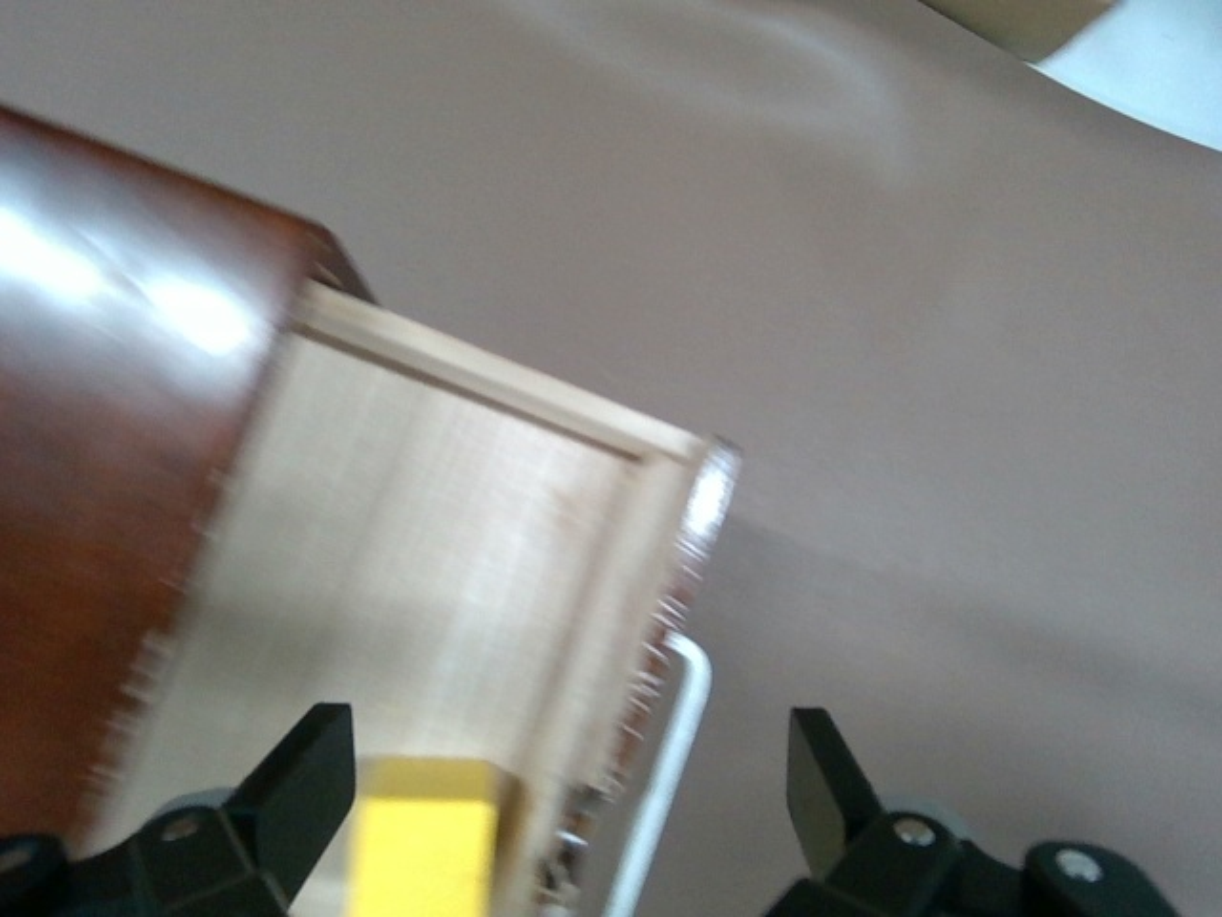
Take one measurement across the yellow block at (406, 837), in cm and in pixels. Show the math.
True size ≈ 5.8 cm
Edges: (351, 835), (494, 842)
Apparent size = √((494 − 351)² + (842 − 835)²) = 143 px
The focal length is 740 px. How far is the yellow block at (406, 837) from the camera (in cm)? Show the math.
Distance from the camera = focal length × true size ÷ apparent size = 740 × 5.8 ÷ 143 = 30.0 cm
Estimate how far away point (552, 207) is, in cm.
46.5
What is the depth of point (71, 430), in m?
0.225
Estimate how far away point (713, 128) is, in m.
0.482
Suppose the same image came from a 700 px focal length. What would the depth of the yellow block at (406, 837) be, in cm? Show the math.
Distance from the camera = focal length × true size ÷ apparent size = 700 × 5.8 ÷ 143 = 28.4 cm
